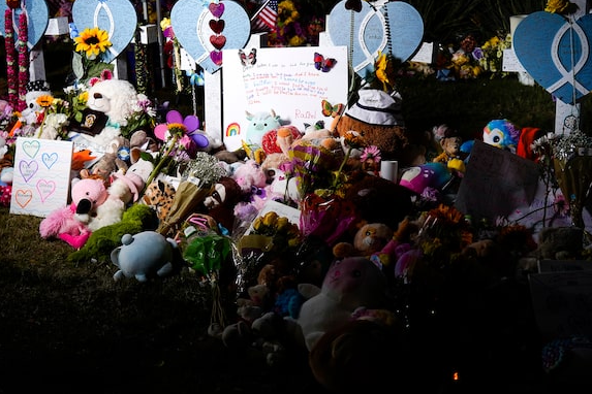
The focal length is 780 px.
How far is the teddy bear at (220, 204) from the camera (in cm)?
432.0
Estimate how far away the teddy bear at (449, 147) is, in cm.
461.3
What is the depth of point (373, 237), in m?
3.471
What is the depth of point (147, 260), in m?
3.814
